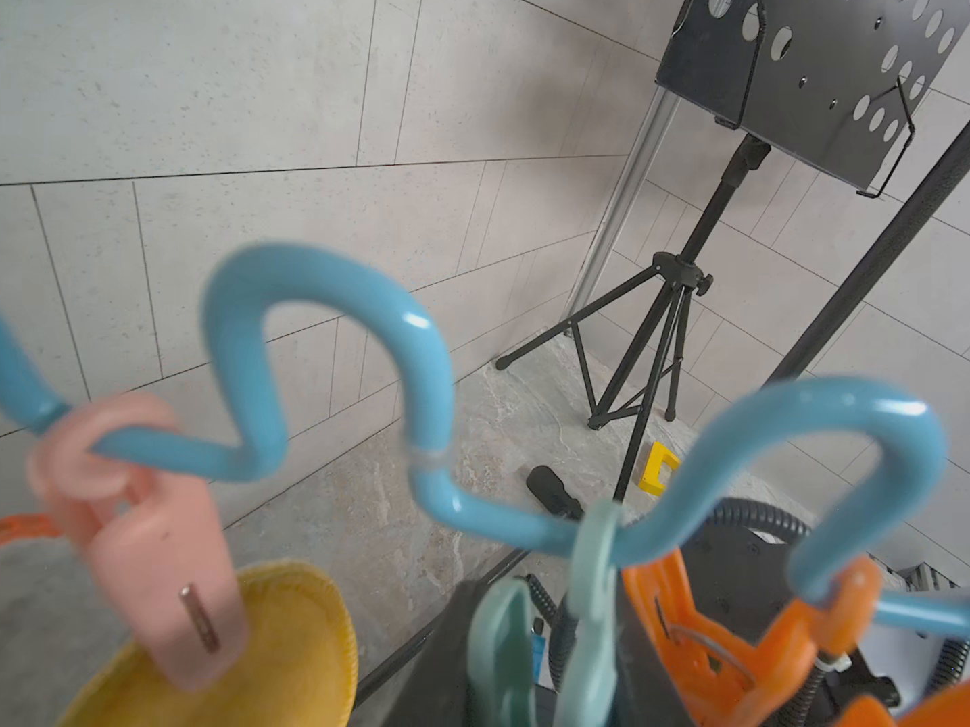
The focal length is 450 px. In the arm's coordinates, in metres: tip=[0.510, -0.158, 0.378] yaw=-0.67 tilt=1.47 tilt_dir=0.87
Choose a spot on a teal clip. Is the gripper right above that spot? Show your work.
Teal clip: pixel (502, 680)
Spot straight below the gripper: (545, 597)
Error right in the picture ≈ -0.013 m
Error up in the picture ≈ -0.023 m
Picture right, in the arm's axes = (cos(yaw), sin(yaw)) = (cos(-0.67), sin(-0.67)) = (0.784, -0.621)
Picture up, in the arm's axes = (-sin(yaw), cos(yaw)) = (0.621, 0.784)
Move = error right × picture right + error up × picture up = -0.013 × (0.784, -0.621) + (-0.023) × (0.621, 0.784) = (-0.024, -0.010) m
Goal = tip + move = (0.510, -0.158) + (-0.024, -0.010) = (0.486, -0.168) m
Distance to move = √((-0.024)² + (-0.010)²) = 0.026 m
Lined up (within 0.02 m)? 0.026 ≥ 0.02, so no
